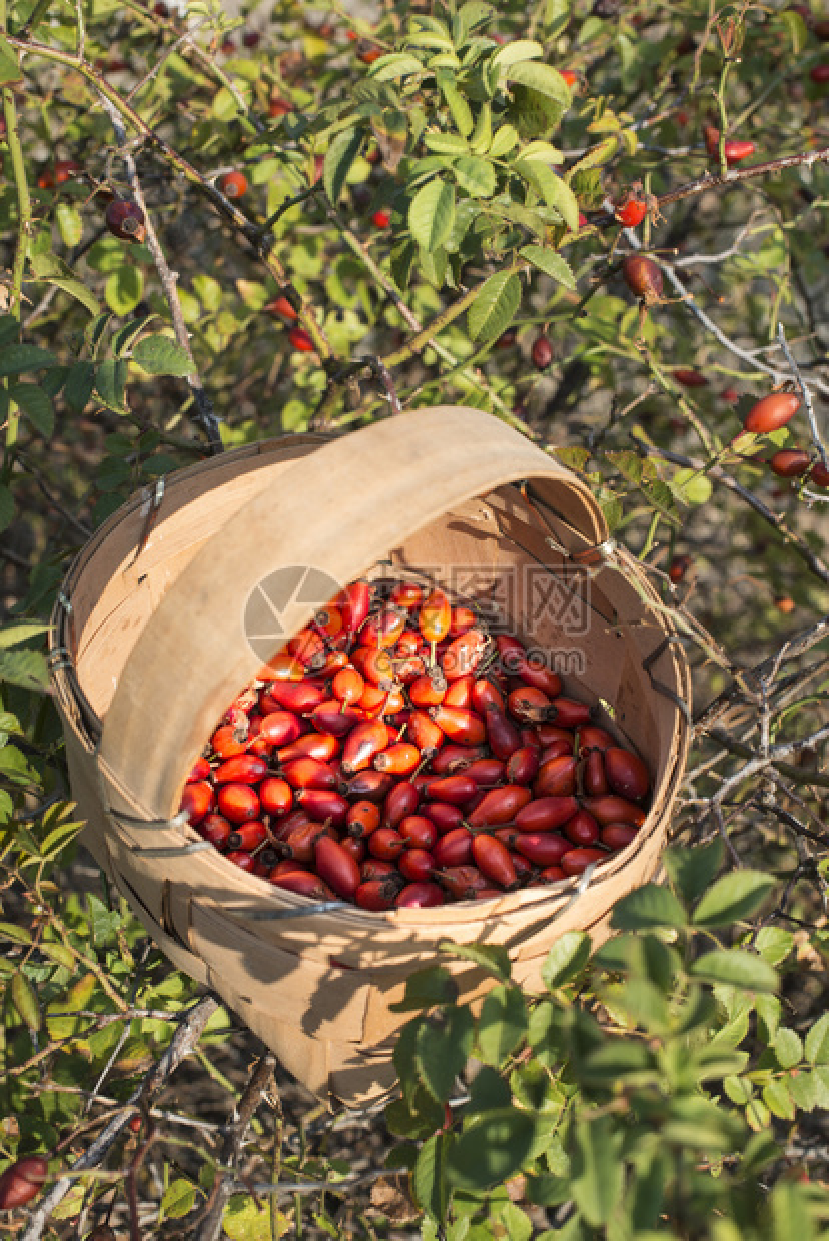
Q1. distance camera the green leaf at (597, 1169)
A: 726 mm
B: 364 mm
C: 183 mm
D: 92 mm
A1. B

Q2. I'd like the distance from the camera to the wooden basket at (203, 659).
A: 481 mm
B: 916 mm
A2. A

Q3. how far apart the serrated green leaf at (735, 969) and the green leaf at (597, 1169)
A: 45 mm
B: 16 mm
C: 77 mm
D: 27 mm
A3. C

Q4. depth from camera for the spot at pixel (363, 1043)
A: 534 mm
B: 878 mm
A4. A

